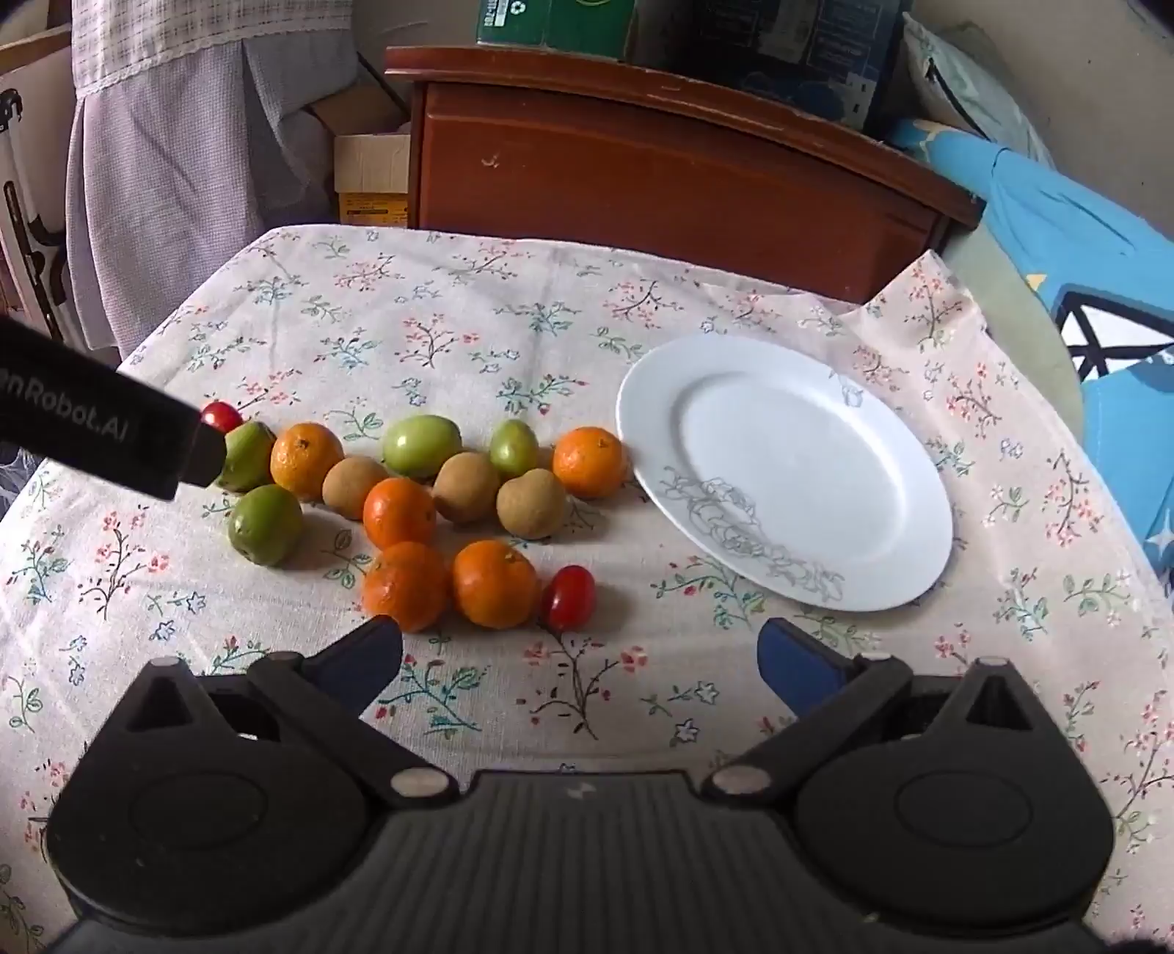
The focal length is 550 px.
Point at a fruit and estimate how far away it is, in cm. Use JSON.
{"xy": [495, 581], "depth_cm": 16.9}
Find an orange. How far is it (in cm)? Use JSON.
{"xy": [405, 584], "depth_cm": 15.9}
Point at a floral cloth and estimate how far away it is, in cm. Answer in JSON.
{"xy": [352, 329], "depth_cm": 29.8}
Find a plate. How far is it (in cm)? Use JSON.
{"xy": [792, 475], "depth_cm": 26.6}
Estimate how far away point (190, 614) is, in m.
0.157
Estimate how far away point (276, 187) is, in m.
0.461
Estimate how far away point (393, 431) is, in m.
0.222
